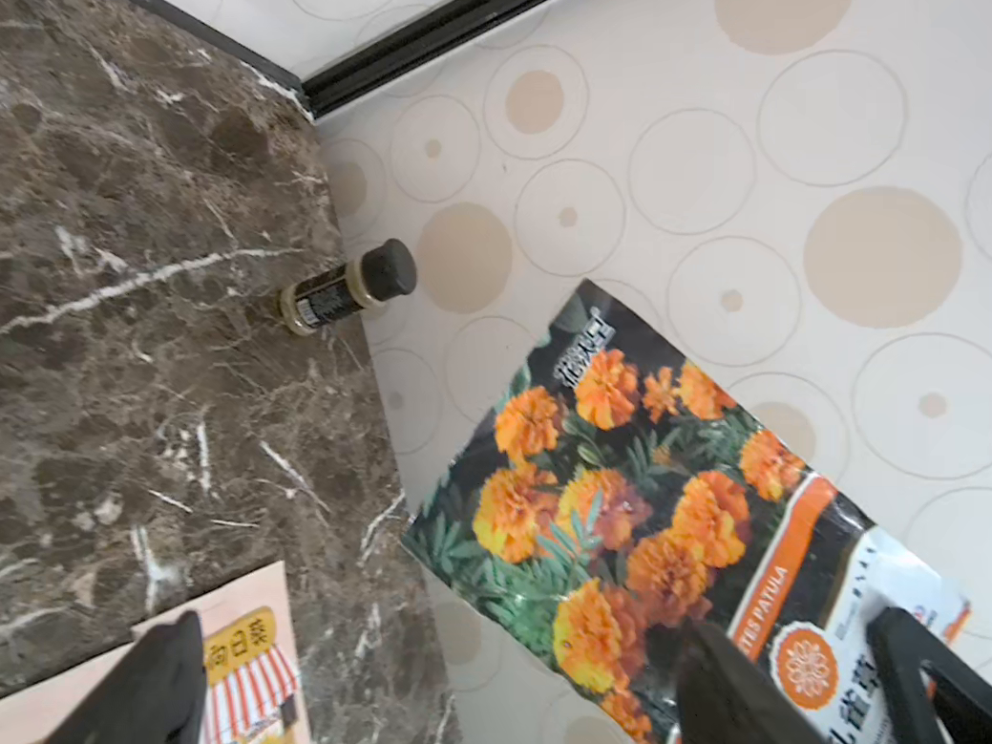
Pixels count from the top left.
After mirroring the image horizontally, which of the two has the larger x coordinate, the marigold packet at (621, 512) or the black lid?
=> the black lid
On the horizontal interval spanning the centers of the marigold packet at (621, 512) and the black lid, which end, right or left, is the marigold packet at (621, 512) at?
=> right
If the photo is revealed on screen with an upward wipe, which of the marigold packet at (621, 512) or the black lid shows up first?
=> the marigold packet
If the black lid and the marigold packet at (621, 512) were slid sideways until both sat on one line of sight from the camera, which would block the view of the other, the marigold packet at (621, 512) or the black lid?
=> the marigold packet
